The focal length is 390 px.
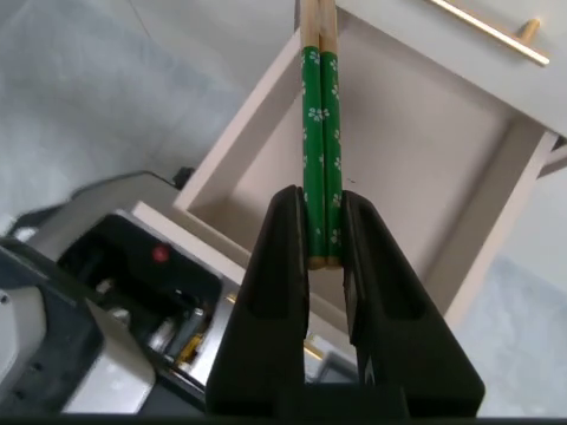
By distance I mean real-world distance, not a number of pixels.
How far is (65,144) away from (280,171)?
2.509ft

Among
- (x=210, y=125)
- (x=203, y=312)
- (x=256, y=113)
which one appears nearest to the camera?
(x=256, y=113)

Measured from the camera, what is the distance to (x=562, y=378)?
93.1 centimetres

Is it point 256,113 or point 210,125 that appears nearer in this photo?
point 256,113

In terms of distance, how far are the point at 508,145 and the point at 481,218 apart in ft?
0.46

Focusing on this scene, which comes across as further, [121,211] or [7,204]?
[7,204]

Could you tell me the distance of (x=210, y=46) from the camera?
0.80 m

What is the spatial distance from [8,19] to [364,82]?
1.04m

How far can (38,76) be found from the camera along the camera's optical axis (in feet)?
3.59

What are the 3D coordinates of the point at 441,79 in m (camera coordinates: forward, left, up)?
(0.646, -0.268, 0.225)

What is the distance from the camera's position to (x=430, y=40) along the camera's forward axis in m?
0.44

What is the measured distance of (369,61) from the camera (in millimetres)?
649

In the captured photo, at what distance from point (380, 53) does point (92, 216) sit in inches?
24.19

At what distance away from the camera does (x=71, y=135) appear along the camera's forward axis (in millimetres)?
1075

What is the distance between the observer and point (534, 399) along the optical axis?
933 mm

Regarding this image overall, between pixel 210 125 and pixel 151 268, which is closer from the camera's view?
pixel 151 268

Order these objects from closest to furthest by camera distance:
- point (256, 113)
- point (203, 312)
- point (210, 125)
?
point (256, 113) < point (203, 312) < point (210, 125)

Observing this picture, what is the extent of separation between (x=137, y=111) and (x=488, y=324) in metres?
1.08

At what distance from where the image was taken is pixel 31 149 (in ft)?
3.54

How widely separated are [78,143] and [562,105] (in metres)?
1.09

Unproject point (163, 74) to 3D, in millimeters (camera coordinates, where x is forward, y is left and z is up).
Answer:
(1078, 332, 383)

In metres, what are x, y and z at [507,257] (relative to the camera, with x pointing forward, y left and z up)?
(0.928, -0.548, -0.111)

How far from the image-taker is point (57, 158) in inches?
42.23
